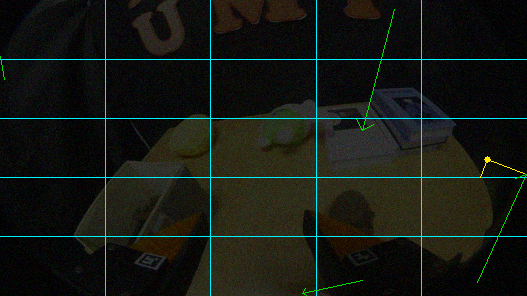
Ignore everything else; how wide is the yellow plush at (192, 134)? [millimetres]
About 148 millimetres.

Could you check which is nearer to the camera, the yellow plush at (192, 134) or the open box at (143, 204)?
The open box.

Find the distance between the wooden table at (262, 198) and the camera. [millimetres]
About 399 millimetres.

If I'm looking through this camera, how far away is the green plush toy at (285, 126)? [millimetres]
About 446 millimetres.

